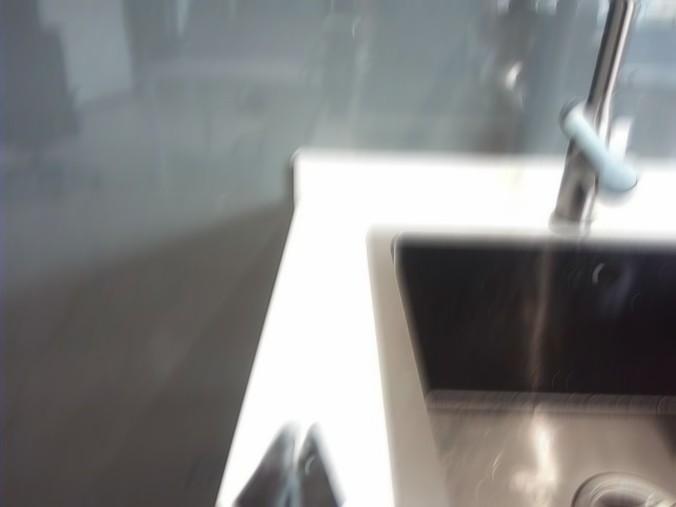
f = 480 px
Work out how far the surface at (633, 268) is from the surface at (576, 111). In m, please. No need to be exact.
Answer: Approx. 0.18 m.
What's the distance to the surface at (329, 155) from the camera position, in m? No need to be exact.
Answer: Approx. 0.60 m.
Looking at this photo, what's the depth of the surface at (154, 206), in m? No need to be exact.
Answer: Approx. 0.61 m.
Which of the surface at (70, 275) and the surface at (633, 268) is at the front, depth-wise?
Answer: The surface at (633, 268).
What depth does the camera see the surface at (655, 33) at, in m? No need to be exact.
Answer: Approx. 0.56 m.
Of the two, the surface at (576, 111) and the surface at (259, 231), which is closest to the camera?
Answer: The surface at (576, 111).
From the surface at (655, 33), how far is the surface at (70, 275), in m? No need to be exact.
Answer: Approx. 0.79 m.
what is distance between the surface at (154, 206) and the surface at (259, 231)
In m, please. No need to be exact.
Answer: Approx. 0.13 m.
